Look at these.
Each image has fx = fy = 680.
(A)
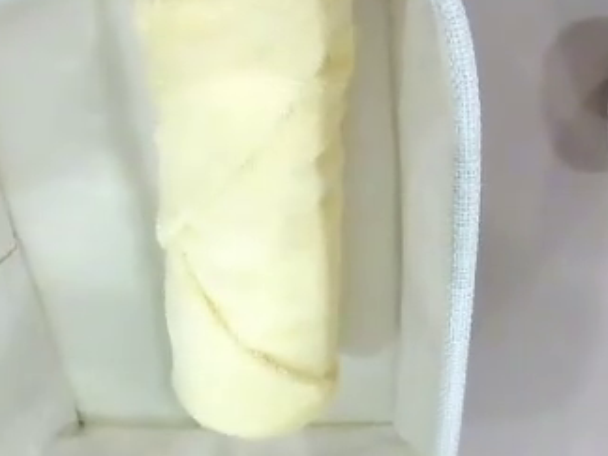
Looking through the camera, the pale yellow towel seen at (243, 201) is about 24.3 cm away.
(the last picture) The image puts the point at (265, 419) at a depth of 29.4 cm.
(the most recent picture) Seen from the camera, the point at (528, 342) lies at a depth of 36.1 cm.
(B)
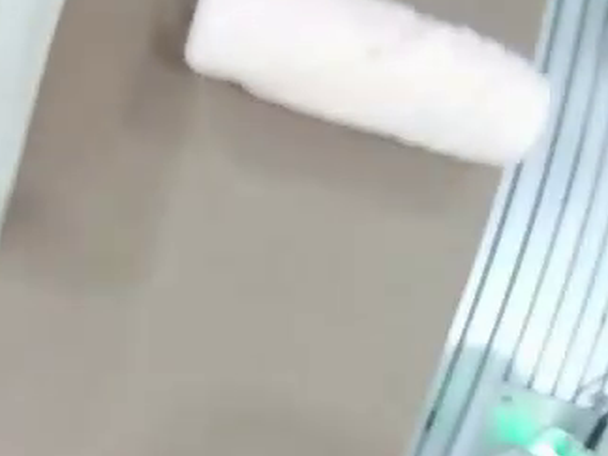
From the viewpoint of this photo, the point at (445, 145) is 41.3 cm away.
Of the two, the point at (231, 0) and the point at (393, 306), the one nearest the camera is the point at (231, 0).
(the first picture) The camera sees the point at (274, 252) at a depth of 25.5 cm.
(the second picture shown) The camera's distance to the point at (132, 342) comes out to 42.6 cm.
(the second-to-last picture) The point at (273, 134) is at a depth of 23.0 cm.
